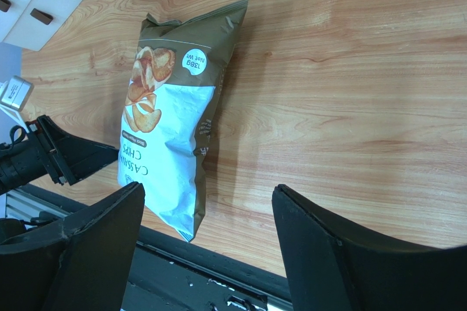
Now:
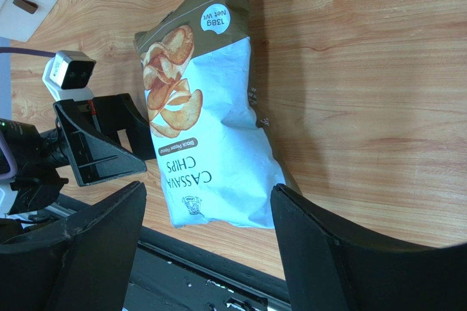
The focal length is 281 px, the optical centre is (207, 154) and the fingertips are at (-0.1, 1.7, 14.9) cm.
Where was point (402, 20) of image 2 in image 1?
[391, 35]
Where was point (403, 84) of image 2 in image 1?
[392, 92]
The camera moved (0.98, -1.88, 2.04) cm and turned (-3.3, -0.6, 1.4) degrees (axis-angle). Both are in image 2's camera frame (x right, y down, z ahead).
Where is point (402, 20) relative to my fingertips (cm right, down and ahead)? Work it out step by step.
In image 1: (391, 35)
Lens distortion: small
Without the rotation = (391, 35) rotated by (3.3, 0.6, -1.4) degrees = (397, 10)
Shift in y = 10 − 20 = -10 px
Pixels from centre = 10 − 154 = -144 px
Depth = (focal length × move down − pixels from centre × move ahead) ÷ shift = (281 × (-1.88) − (-144) × 2.04) ÷ (-10) = (-528.28 − (-293.76)) ÷ (-10) = -234.52 ÷ (-10) = 23.5 cm
Right of the camera ≈ 16.6 cm
Down from the camera ≈ -11.3 cm
From the fingertips = (right, down, depth) − fingertips = (16.6, -11.3, 23.5) − (-0.1, 1.7, 14.9) = (16.7, -13.0, 8.6) cm
Between the fingers? no
